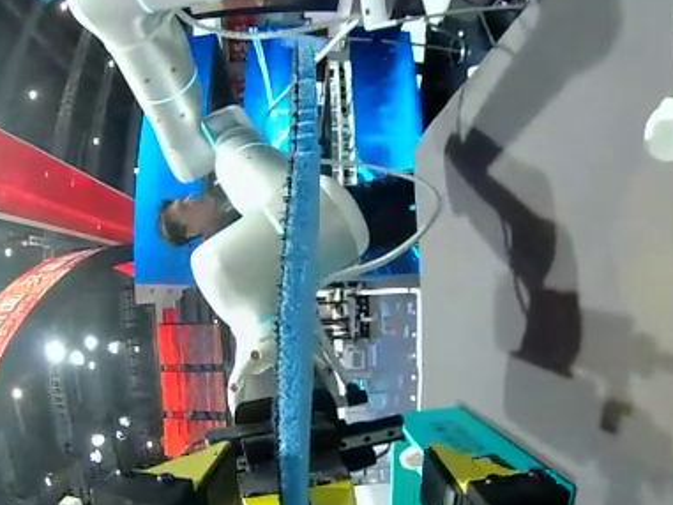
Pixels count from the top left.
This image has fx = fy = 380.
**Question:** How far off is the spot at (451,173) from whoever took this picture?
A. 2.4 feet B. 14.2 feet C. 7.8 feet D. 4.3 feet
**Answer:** A.

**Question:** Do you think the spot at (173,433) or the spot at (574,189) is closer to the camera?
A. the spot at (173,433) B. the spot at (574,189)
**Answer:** B.

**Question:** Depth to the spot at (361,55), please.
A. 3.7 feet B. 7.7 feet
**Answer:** B.

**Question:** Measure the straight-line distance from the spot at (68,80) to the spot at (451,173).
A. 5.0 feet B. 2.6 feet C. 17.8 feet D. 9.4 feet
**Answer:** C.

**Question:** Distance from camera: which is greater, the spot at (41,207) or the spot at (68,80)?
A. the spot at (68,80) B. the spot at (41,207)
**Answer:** A.

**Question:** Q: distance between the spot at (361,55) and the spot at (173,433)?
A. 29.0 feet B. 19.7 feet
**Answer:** B.

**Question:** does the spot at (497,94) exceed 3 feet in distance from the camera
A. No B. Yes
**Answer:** A.

